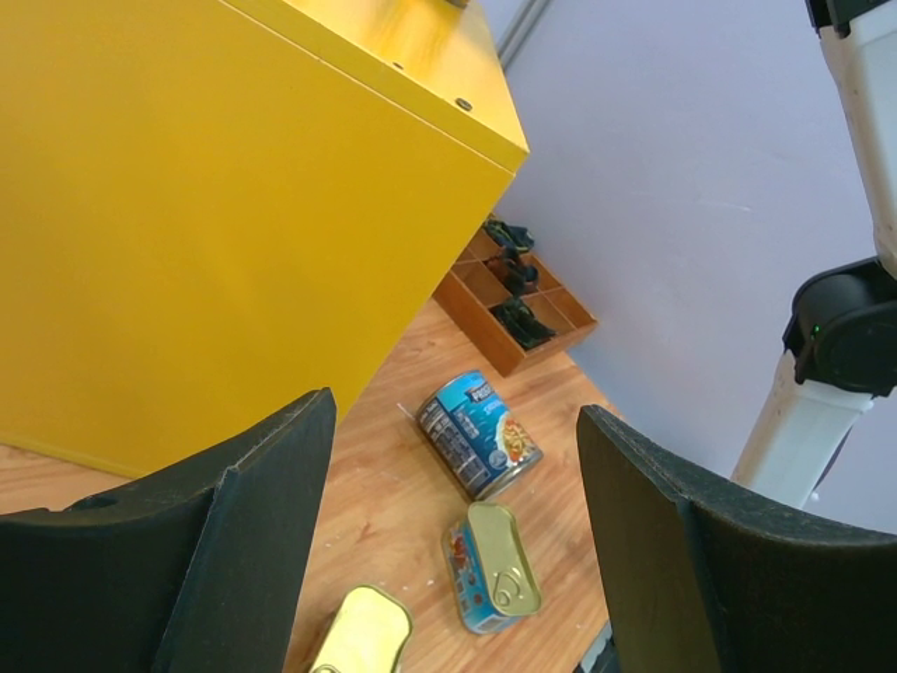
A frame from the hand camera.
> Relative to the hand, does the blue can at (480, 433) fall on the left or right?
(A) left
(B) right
B
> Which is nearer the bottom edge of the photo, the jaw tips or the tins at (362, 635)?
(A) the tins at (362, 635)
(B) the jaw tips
A
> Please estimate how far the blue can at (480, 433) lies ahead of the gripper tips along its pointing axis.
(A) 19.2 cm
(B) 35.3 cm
A
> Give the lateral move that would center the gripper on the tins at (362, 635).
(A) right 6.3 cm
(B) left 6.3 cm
B
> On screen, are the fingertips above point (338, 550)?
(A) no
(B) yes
B
